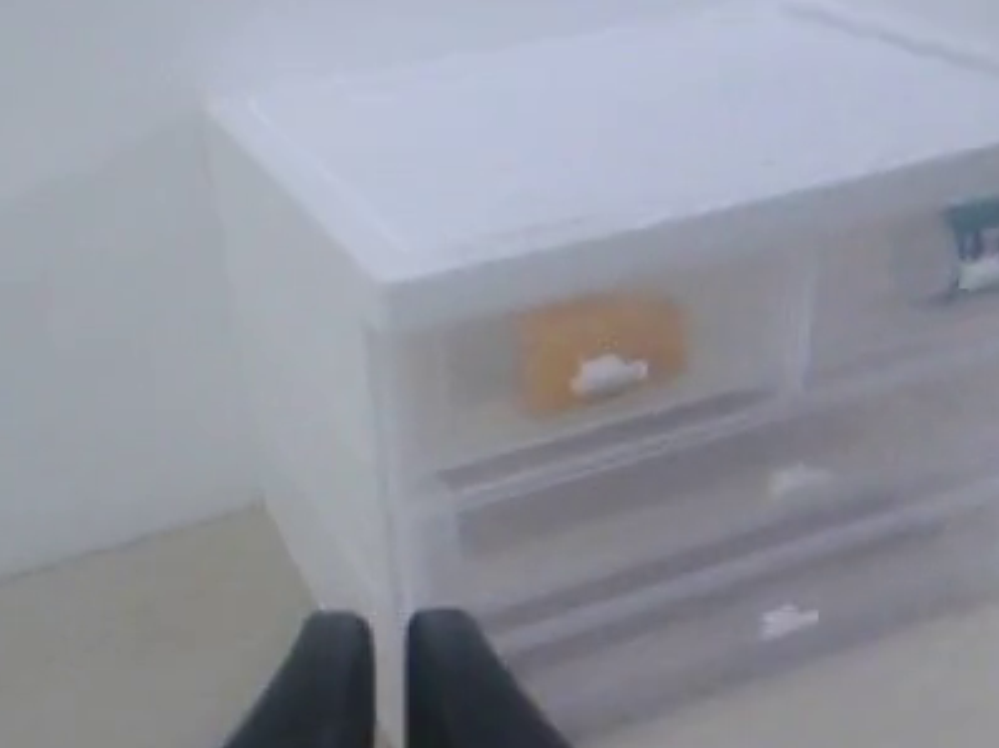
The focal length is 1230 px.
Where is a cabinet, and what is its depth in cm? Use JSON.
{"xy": [699, 119], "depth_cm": 51.6}
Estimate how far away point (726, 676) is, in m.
0.563
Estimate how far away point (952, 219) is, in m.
0.489
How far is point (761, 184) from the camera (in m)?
0.449
